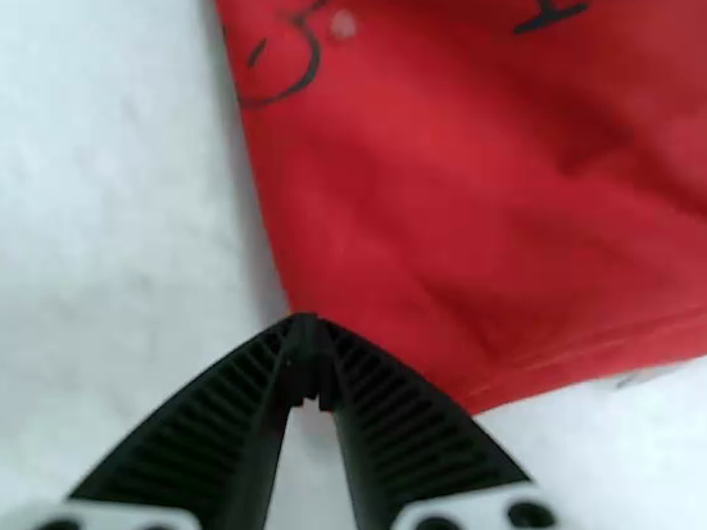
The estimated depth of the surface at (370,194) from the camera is 15.2cm.
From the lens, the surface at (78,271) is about 16.1cm away.
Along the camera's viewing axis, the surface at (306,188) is 15.3cm out.
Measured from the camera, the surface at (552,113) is 14.7cm away.
